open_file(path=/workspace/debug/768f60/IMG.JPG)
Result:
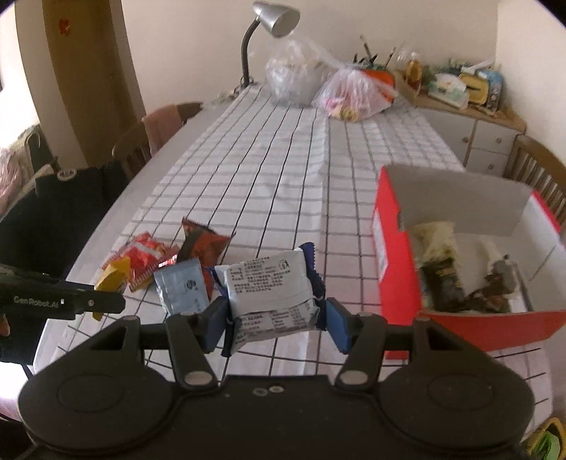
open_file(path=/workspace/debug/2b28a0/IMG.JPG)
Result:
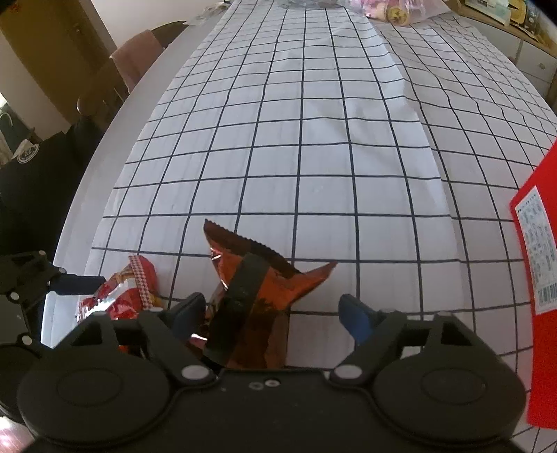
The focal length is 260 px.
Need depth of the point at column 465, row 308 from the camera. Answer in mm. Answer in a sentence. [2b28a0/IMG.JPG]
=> The distance between the camera and the point at column 465, row 308 comes out to 147 mm.
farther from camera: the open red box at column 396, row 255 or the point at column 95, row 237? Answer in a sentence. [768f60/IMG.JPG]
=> Of the open red box at column 396, row 255 and the point at column 95, row 237, the camera is farther from the point at column 95, row 237.
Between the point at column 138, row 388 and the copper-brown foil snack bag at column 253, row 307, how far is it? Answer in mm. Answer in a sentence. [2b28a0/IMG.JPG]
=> A string stretched from the copper-brown foil snack bag at column 253, row 307 to the point at column 138, row 388 would measure 71 mm.
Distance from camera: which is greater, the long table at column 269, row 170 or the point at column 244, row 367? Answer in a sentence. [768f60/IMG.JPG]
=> Between the long table at column 269, row 170 and the point at column 244, row 367, the greater distance from the camera belongs to the long table at column 269, row 170.
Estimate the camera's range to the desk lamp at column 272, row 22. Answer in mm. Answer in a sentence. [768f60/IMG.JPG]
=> The depth of the desk lamp at column 272, row 22 is 651 mm.
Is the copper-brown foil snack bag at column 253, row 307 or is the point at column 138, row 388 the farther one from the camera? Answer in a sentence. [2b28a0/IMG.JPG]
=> Comparing the point at column 138, row 388 and the copper-brown foil snack bag at column 253, row 307, the more distant object is the copper-brown foil snack bag at column 253, row 307.
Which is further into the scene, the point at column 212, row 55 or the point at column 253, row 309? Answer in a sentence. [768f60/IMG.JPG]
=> Between the point at column 212, row 55 and the point at column 253, row 309, the greater distance from the camera belongs to the point at column 212, row 55.
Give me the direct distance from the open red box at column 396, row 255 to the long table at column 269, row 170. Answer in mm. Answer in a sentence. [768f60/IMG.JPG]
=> The estimated distance from the long table at column 269, row 170 to the open red box at column 396, row 255 is 340 mm.
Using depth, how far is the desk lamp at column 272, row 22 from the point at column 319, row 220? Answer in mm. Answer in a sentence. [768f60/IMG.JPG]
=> From the desk lamp at column 272, row 22 to the point at column 319, row 220 it is 742 mm.
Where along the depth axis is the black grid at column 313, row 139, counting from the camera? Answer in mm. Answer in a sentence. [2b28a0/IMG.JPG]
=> Looking through the camera, the black grid at column 313, row 139 is about 236 mm away.
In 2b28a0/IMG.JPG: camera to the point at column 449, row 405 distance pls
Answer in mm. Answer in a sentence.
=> The distance from the camera to the point at column 449, row 405 is 38 mm.
